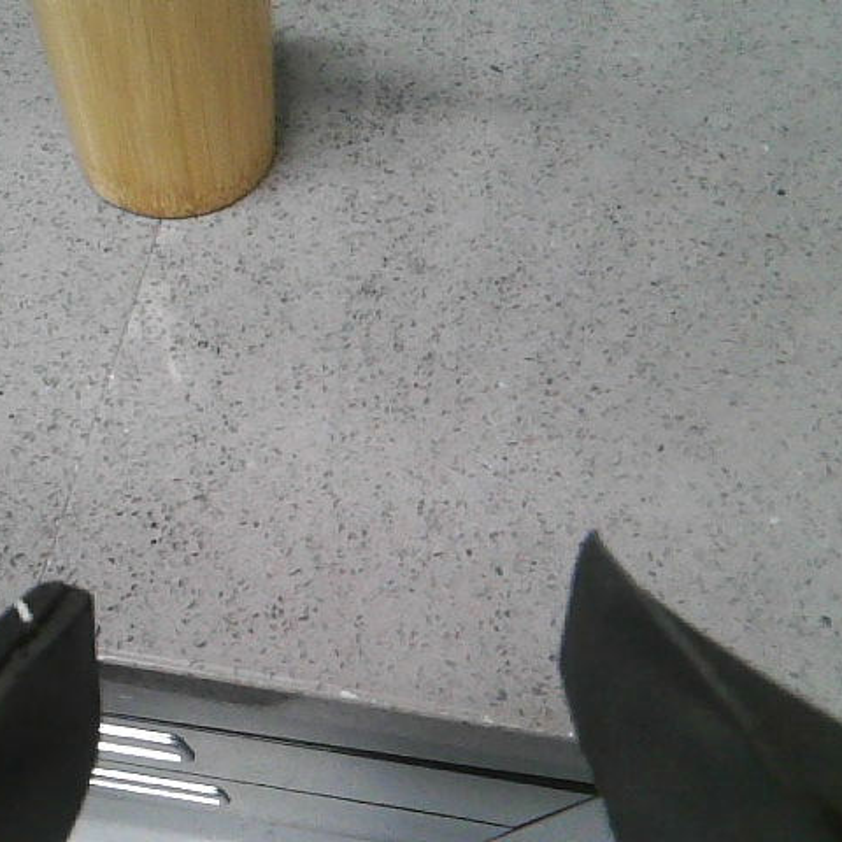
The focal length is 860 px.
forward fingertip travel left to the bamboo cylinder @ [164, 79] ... 20.2 centimetres
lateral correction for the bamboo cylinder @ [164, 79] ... left
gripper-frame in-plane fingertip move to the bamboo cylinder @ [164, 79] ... 5.1 centimetres left, then 7.0 centimetres up
